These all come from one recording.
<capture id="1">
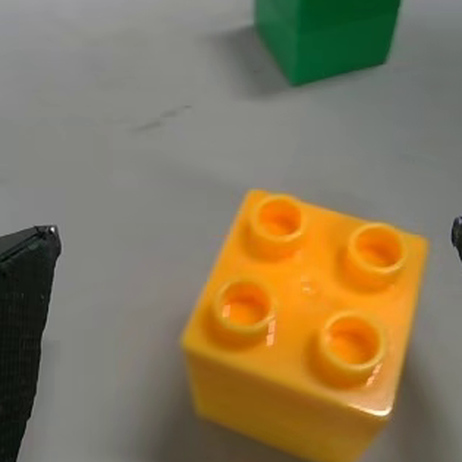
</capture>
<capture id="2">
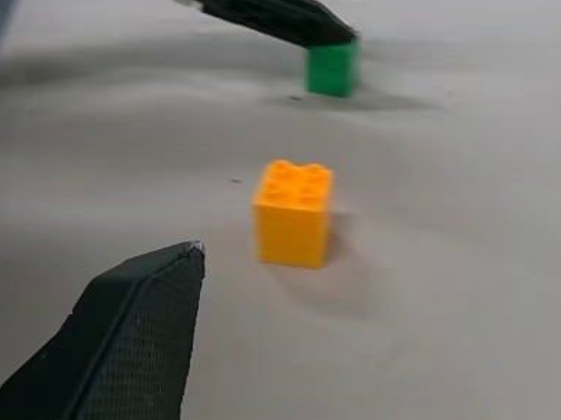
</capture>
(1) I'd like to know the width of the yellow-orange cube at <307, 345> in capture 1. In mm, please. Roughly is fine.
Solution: Best guess: 32 mm.
